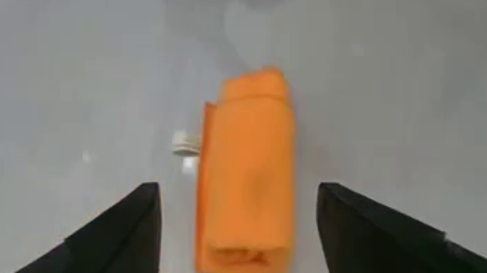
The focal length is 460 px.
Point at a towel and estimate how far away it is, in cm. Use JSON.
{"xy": [245, 172], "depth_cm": 32.4}
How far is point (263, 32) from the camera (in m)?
0.472
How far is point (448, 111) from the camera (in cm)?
40.6
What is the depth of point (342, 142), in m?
0.394
